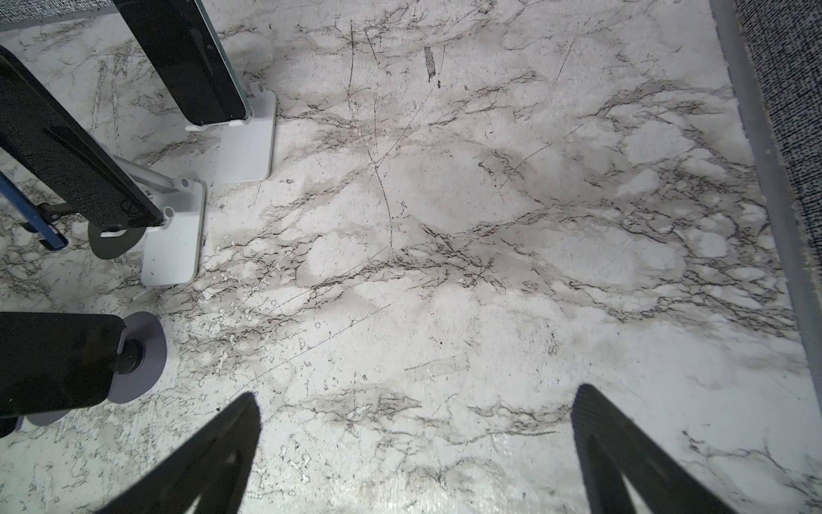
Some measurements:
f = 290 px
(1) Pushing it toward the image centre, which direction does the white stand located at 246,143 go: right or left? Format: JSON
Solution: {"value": "right"}
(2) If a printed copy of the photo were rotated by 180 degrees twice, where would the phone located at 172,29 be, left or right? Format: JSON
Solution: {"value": "left"}
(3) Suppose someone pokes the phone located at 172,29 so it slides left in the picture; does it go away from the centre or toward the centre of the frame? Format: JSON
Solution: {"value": "away from the centre"}
